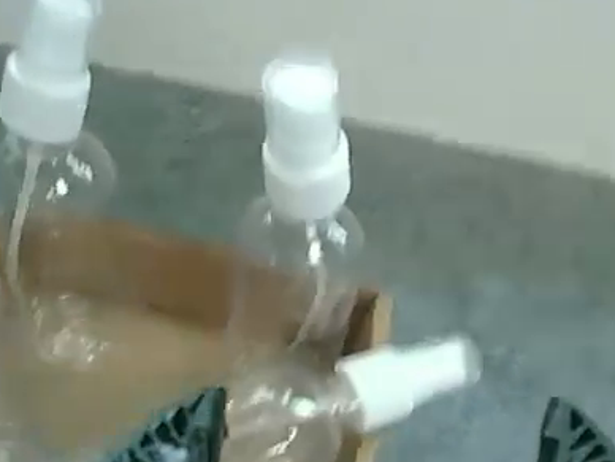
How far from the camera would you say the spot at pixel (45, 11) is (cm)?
The camera's distance to the spot at pixel (45, 11) comes out to 17.8 cm.
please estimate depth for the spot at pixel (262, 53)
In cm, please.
Seen from the camera, the spot at pixel (262, 53) lies at a depth of 38.9 cm.
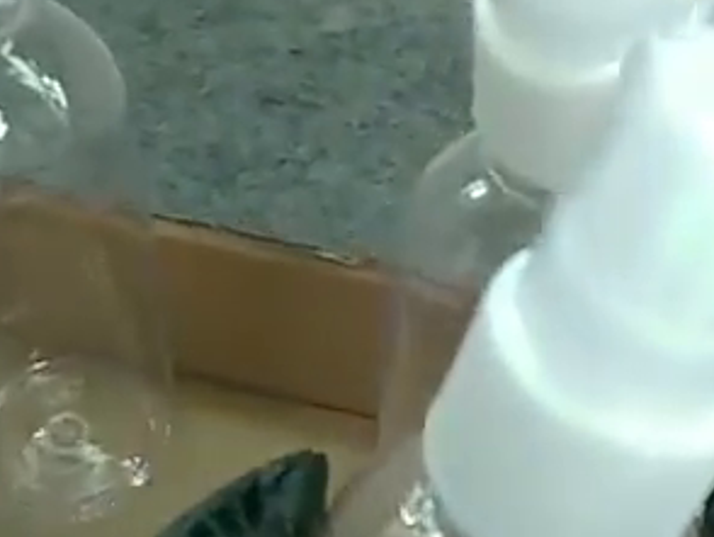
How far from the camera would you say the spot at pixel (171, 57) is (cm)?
The camera's distance to the spot at pixel (171, 57) comes out to 29.9 cm.
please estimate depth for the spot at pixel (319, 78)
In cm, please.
Seen from the camera, the spot at pixel (319, 78) lies at a depth of 29.5 cm.
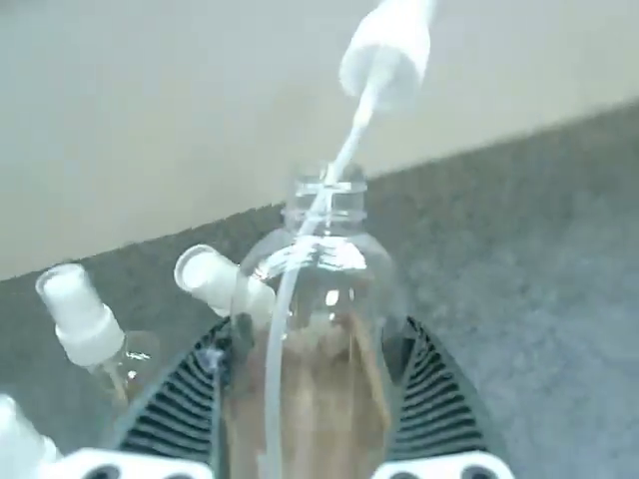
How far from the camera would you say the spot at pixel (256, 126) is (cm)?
The camera's distance to the spot at pixel (256, 126) comes out to 34.6 cm.
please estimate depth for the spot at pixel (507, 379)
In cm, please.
Seen from the camera, the spot at pixel (507, 379) lies at a depth of 25.0 cm.
